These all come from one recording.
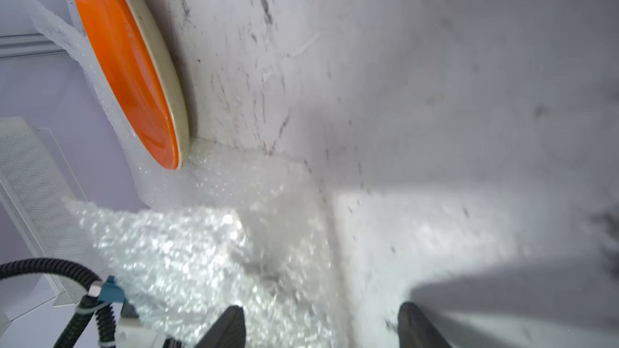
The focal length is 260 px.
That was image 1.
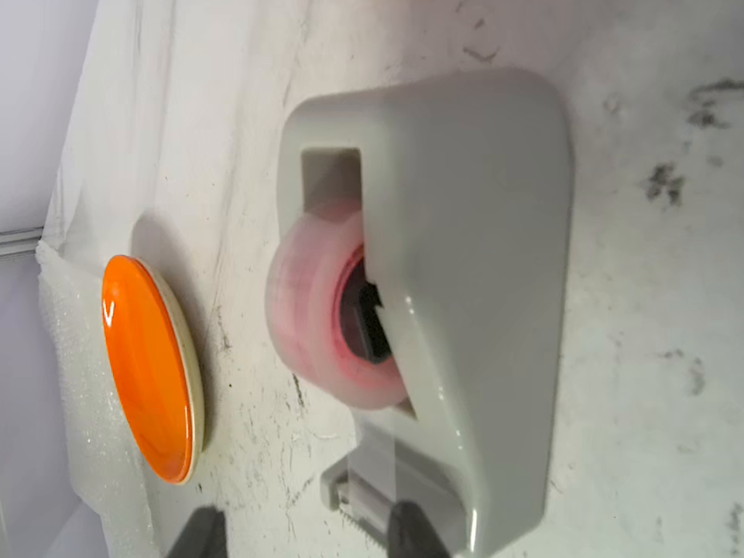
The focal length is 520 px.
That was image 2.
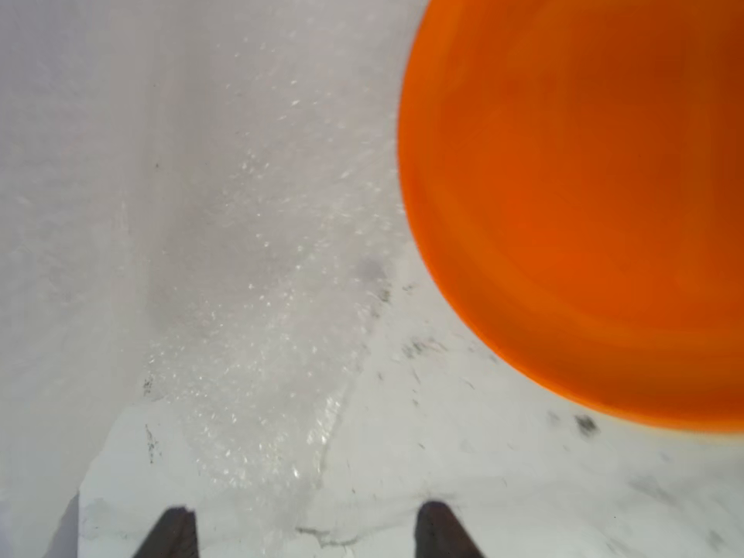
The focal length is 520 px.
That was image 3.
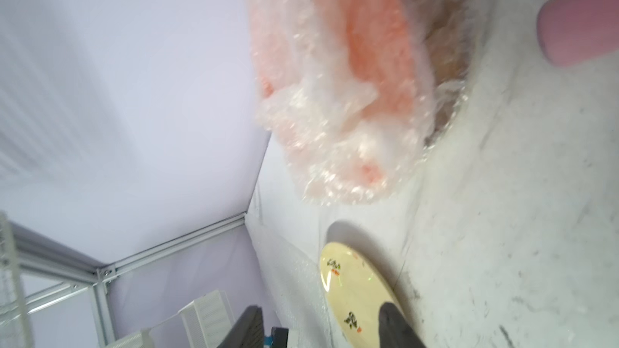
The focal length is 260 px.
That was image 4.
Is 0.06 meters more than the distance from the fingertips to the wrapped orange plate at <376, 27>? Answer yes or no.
No
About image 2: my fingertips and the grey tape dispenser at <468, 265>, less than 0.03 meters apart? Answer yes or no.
No
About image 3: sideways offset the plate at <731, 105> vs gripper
For the fingers to line up with the plate at <731, 105>, the hand should shift 0.108 meters right.
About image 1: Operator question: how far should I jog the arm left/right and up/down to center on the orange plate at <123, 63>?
For the TCP to aim directly at the orange plate at <123, 63>, the required in-plane correction is 0.173 meters left and 0.069 meters up.
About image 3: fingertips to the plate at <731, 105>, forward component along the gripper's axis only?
Looking down the gripper's axis, the fingertips are behind the plate at <731, 105> by 0.071 meters.
